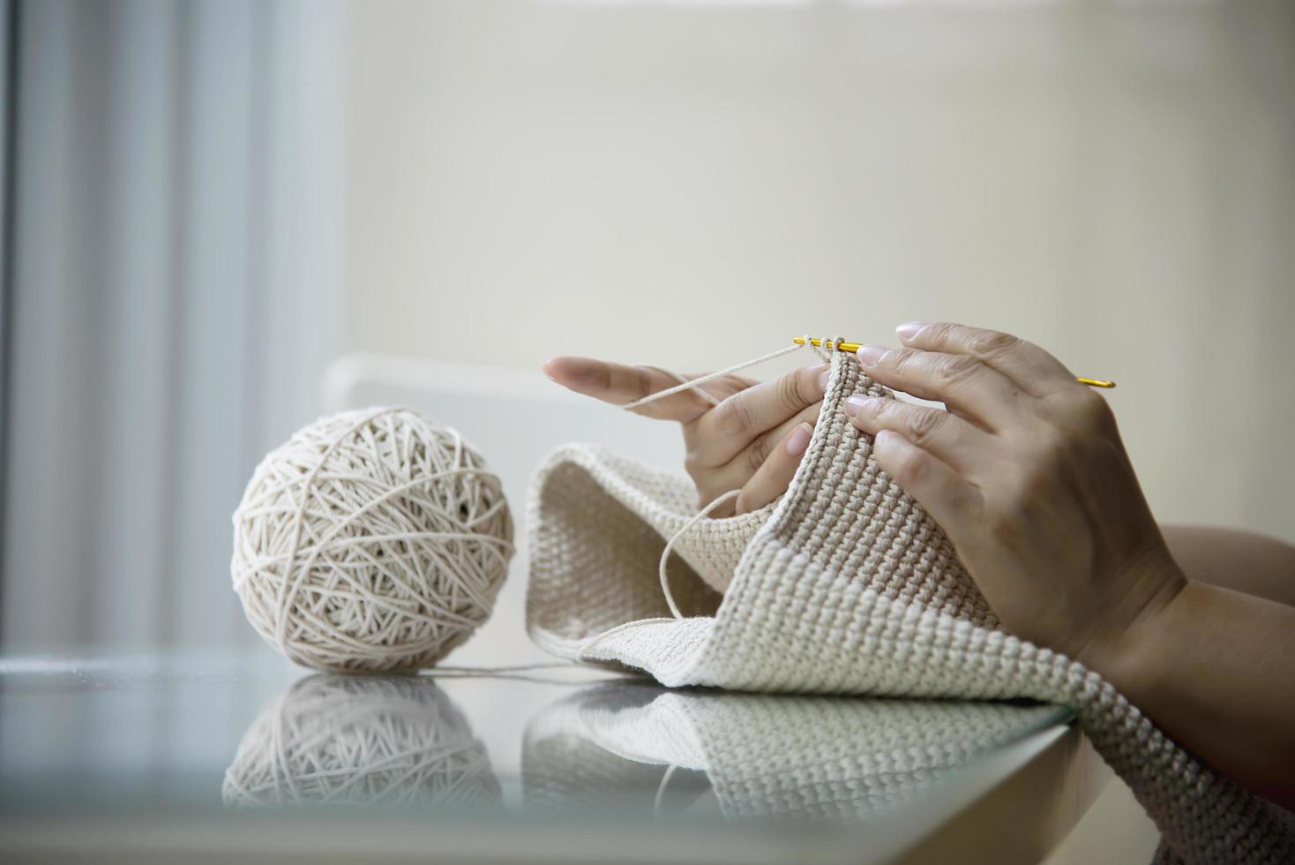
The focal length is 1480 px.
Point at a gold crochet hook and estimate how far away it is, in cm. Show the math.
Position in the image: (857, 347)
Edge pixels: (794, 340), (1112, 383)
Apparent size = sqrt((1112 - 794)^2 + (383 - 340)^2) = 321 px
Physical size: about 13.9 cm
Distance = focal length * physical size / apparent size = 1480 * 13.9 / 321 = 64.1 cm
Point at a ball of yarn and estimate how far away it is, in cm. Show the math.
Position in the image: (370, 543)
Edge pixels: (235, 590), (503, 496)
Apparent size = sqrt((503 - 235)^2 + (590 - 496)^2) = 284 px
Physical size: about 12.4 cm
Distance = focal length * physical size / apparent size = 1480 * 12.4 / 284 = 64.6 cm
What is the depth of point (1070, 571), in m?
0.55
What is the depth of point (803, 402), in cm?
66.9
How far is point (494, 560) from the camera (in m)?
0.68
